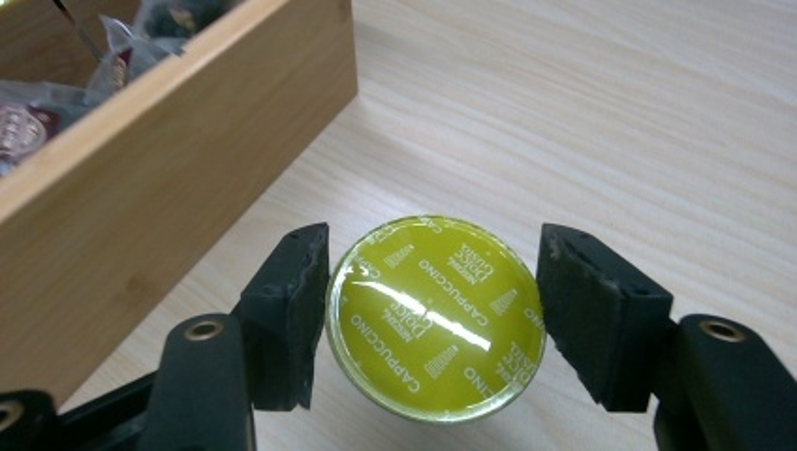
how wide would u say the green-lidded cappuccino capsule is 1.7 in.
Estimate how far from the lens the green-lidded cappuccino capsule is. 3.2 in.
